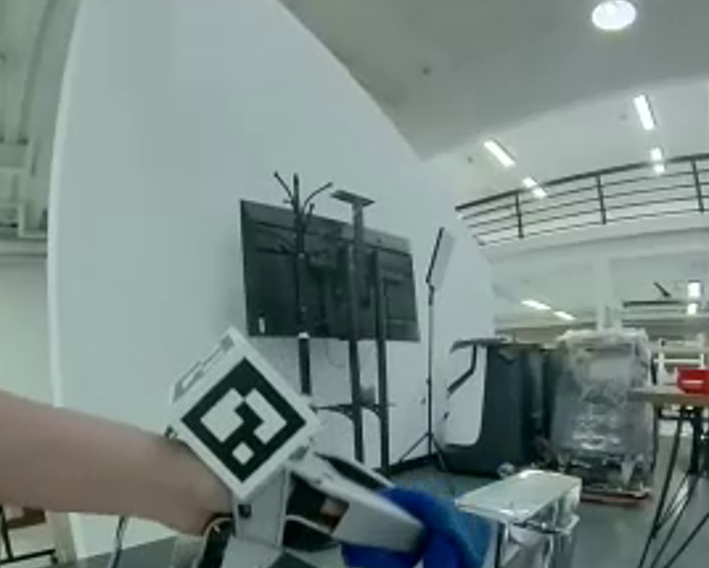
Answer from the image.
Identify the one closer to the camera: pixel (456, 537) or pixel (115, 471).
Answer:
Pixel (115, 471).
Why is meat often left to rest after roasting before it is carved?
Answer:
Resting helps the meat hold on to its juices when it is cut.
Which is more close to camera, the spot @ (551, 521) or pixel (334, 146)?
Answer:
The spot @ (551, 521).
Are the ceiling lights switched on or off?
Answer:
The ceiling lights are switched on.
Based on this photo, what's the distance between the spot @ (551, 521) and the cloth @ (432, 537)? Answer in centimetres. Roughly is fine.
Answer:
9 cm.
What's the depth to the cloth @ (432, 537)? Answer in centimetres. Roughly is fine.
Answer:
23 cm.
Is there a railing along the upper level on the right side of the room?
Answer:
Yes, a dark railing runs along the upper level.
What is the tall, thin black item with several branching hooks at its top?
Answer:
It looks like a coat rack.
